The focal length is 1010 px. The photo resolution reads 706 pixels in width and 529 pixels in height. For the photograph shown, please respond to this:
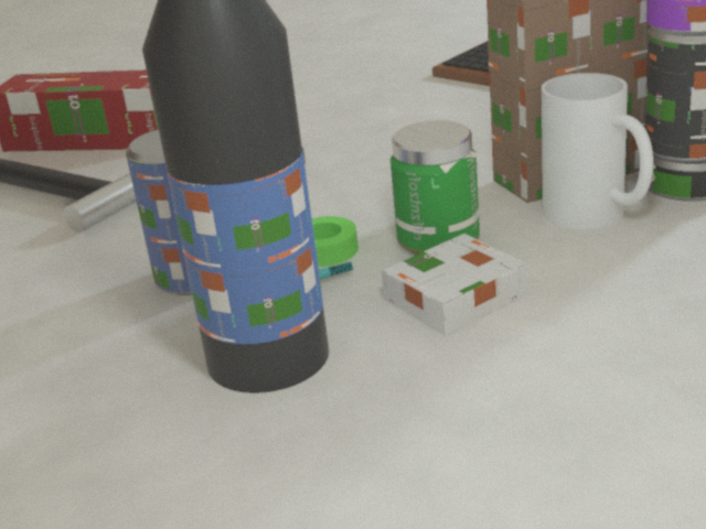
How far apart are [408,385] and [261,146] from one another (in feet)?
0.626

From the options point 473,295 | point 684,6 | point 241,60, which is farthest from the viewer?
point 684,6

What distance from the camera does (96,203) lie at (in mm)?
944

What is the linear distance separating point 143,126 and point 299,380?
51.0 cm

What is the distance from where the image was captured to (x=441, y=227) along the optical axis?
81.1cm

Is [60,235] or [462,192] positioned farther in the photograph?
[60,235]

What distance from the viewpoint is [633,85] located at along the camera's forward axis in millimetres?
894

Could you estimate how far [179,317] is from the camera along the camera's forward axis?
0.786 metres

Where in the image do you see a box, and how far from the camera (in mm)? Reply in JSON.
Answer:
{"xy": [72, 110], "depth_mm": 1111}

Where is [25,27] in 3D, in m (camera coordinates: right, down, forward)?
(-0.538, -0.391, 1.670)

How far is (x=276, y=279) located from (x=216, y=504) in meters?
0.146

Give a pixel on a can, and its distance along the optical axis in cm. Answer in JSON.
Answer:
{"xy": [691, 94], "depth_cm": 82.8}

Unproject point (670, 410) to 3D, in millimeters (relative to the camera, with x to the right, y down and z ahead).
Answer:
(197, 91, 624)

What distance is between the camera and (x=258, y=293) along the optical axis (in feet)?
2.130

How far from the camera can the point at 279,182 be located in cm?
62.5

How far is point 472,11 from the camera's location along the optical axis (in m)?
1.486

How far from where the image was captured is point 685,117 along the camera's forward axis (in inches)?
33.03

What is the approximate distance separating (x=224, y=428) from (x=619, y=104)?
406 millimetres
